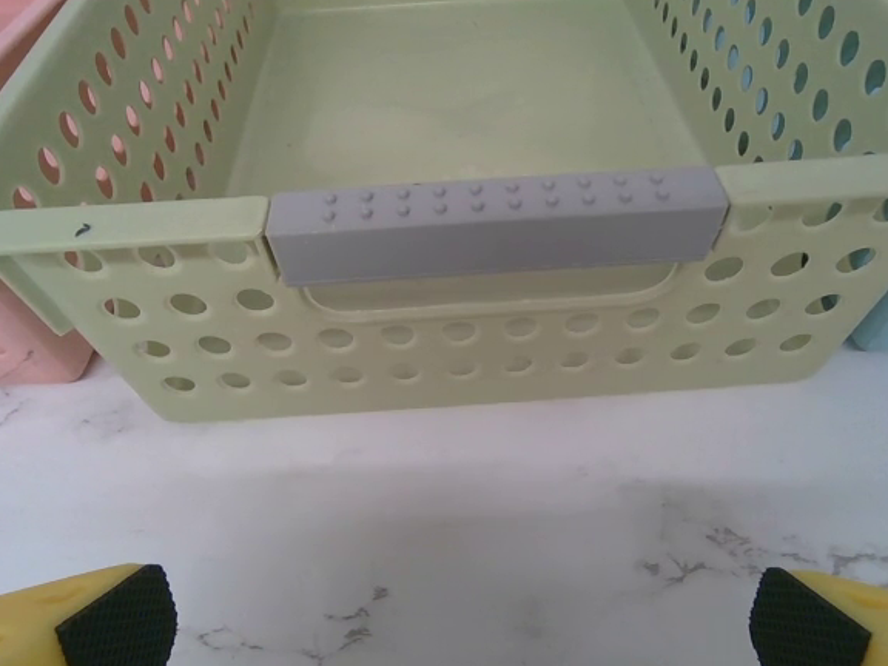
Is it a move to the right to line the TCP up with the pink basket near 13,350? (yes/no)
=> no
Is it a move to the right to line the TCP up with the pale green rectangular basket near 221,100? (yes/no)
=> no
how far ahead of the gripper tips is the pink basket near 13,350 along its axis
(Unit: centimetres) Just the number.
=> 8.5
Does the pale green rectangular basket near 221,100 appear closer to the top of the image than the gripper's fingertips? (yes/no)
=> yes
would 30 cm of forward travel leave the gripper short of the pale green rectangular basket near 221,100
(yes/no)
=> no
